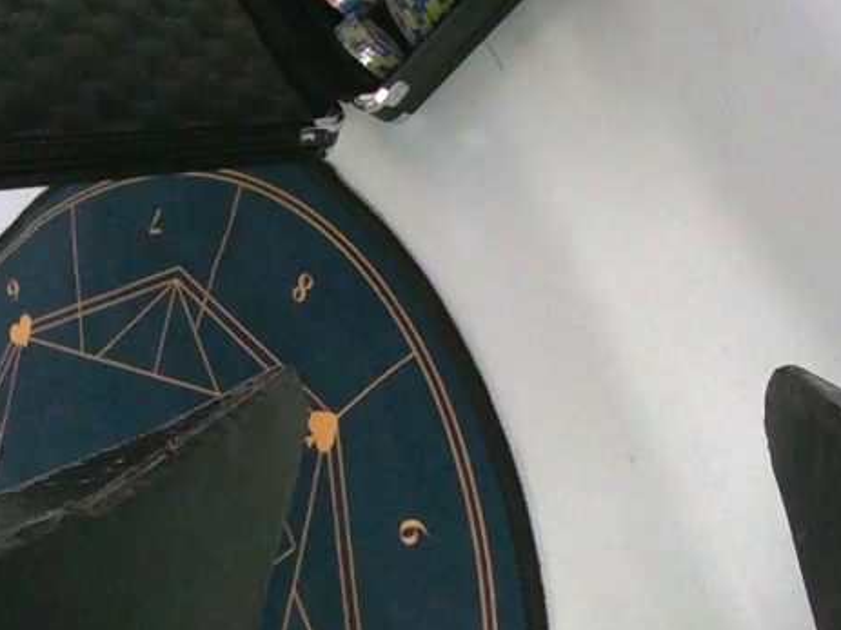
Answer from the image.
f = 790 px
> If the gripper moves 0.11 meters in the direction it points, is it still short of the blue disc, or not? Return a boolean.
true
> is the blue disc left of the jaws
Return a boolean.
true
